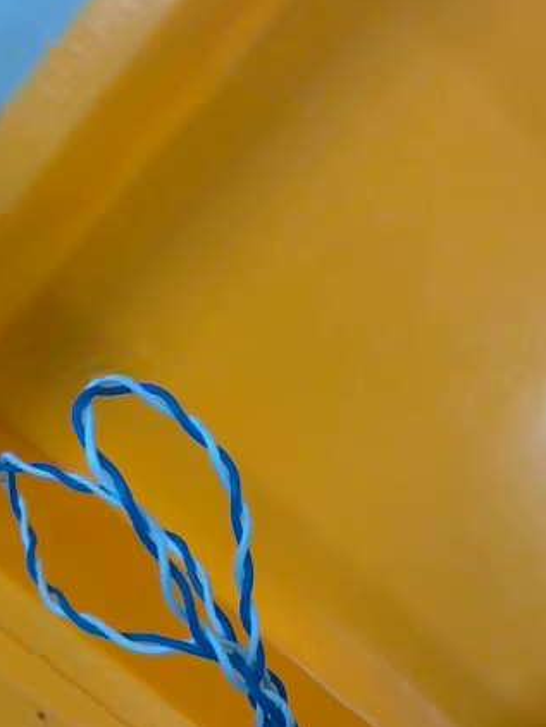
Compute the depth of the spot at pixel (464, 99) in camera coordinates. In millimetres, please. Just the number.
226
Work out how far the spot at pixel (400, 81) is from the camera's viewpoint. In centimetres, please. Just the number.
22.6
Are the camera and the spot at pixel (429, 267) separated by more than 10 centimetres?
yes
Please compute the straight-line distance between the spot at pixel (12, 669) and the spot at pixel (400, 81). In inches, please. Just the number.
8.7
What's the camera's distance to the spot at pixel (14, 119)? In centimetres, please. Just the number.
17.2
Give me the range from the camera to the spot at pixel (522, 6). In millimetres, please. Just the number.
221
